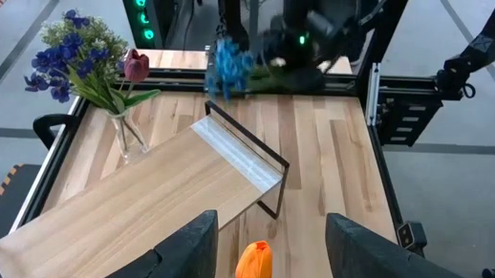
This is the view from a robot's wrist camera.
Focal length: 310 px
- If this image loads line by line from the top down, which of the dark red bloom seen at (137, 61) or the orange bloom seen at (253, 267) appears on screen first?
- The dark red bloom
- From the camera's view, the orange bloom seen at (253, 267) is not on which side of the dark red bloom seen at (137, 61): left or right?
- Left
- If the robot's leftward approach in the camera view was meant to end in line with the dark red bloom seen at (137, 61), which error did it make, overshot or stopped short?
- Stopped short
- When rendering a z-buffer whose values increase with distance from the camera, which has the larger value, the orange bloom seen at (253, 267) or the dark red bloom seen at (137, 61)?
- The dark red bloom
